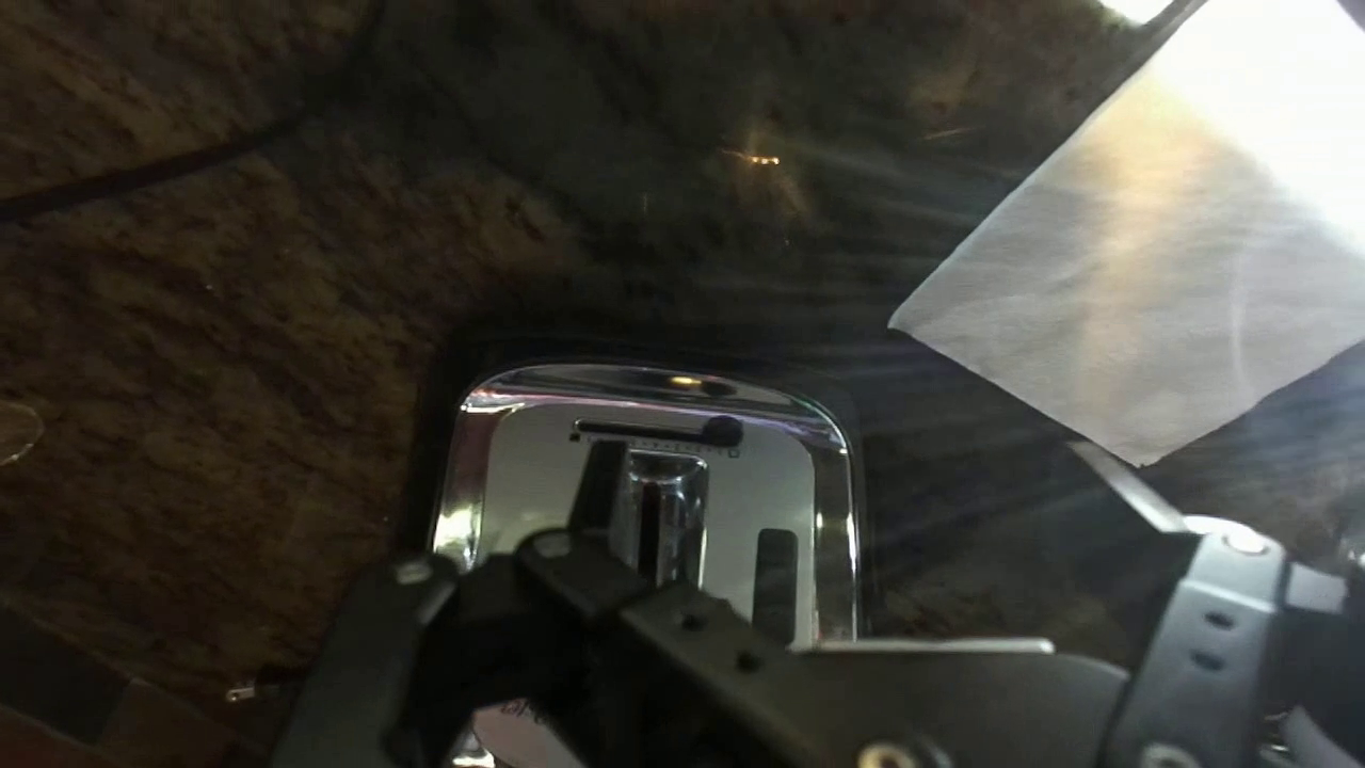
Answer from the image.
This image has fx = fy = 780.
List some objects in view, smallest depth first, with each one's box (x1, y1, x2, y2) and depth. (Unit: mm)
silver toaster: [432, 363, 861, 649]; 251 mm
white paper napkin: [890, 0, 1365, 465]; 267 mm

